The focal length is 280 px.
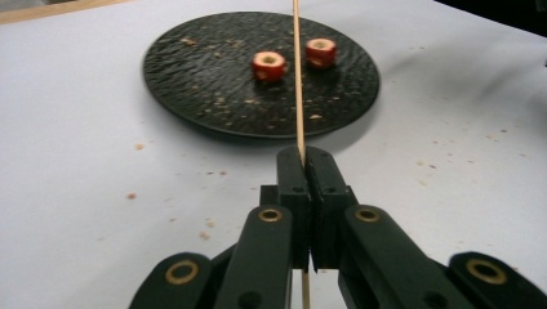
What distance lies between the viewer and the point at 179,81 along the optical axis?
23.1 cm

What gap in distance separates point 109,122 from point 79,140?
0.080ft

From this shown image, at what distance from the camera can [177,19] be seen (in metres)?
0.342

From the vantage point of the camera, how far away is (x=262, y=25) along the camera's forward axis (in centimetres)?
31.3

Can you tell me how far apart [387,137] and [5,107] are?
0.303 m

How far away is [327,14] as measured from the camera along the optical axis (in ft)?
1.291

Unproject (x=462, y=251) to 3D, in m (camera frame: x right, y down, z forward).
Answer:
(0.113, 0.058, 0.166)

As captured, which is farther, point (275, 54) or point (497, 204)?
point (275, 54)

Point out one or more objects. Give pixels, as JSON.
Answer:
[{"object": "skewer", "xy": [297, 77]}]

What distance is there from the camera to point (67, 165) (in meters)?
0.185

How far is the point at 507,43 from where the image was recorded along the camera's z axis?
37.3cm

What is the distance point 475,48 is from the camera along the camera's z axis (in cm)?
35.7

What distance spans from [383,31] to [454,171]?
0.240 meters

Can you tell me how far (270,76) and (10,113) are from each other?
0.204 meters

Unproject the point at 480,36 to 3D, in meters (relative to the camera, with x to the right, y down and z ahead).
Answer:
(0.285, -0.163, 0.382)

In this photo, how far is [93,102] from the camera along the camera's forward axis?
0.229 meters

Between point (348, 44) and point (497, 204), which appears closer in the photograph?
point (497, 204)

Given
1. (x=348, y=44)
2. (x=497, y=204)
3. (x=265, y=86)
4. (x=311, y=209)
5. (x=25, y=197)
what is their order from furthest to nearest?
(x=348, y=44), (x=265, y=86), (x=497, y=204), (x=25, y=197), (x=311, y=209)
